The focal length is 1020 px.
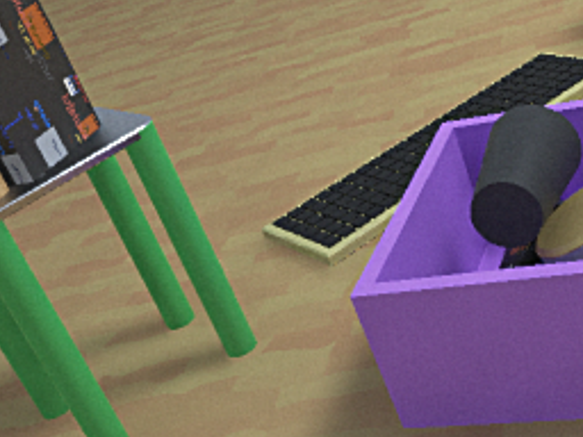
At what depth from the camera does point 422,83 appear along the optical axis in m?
1.341

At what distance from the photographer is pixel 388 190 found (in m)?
1.058

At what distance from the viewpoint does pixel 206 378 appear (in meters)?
0.904

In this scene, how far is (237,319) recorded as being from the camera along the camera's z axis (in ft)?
2.963

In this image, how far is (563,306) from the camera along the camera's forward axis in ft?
2.078

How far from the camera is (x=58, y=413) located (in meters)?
0.939

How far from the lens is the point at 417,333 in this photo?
689mm
